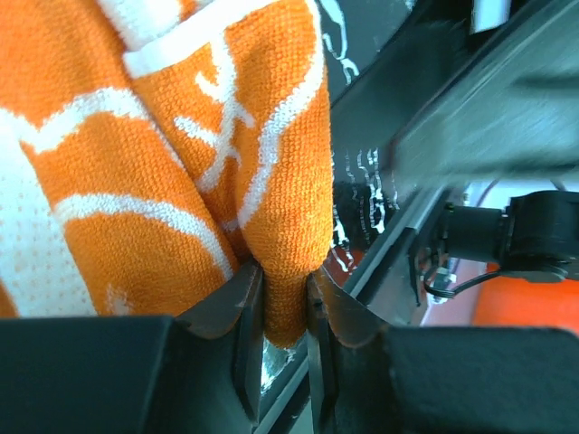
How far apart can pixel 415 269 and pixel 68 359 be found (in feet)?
1.199

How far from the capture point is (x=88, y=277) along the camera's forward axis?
11.4 centimetres

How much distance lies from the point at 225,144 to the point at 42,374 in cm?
10.0

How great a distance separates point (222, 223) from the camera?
132mm

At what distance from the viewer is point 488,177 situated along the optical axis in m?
0.100

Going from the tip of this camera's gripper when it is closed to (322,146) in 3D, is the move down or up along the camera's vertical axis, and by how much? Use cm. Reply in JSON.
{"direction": "up", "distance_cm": 4.5}

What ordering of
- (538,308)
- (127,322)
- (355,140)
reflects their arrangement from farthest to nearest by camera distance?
1. (538,308)
2. (355,140)
3. (127,322)

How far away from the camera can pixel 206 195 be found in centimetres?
12.8

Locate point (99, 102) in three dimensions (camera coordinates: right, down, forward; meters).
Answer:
(-0.060, -0.037, 0.109)

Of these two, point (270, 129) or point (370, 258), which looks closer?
point (270, 129)

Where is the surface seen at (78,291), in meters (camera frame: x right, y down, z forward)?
(-0.069, 0.023, 0.113)

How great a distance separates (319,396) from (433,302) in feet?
1.348

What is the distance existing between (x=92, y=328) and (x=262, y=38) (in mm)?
103

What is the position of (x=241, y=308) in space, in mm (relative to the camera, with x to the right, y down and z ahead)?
(-12, 22, 88)

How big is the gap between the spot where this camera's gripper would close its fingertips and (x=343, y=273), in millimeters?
119

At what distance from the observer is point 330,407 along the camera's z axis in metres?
0.067

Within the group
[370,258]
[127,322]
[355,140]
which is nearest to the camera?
[127,322]

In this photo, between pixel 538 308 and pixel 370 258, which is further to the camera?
pixel 538 308

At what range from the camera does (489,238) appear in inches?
14.77

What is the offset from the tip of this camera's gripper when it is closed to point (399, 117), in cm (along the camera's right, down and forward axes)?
(5.3, -6.8, 1.8)

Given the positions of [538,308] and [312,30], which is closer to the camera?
[312,30]

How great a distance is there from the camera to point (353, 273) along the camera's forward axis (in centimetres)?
28.2

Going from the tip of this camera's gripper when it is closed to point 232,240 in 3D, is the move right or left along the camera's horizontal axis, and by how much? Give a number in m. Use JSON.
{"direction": "left", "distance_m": 0.021}

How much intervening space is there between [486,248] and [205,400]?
0.394 meters

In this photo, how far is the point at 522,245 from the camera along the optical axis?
34.5 centimetres

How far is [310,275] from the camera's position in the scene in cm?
12.0
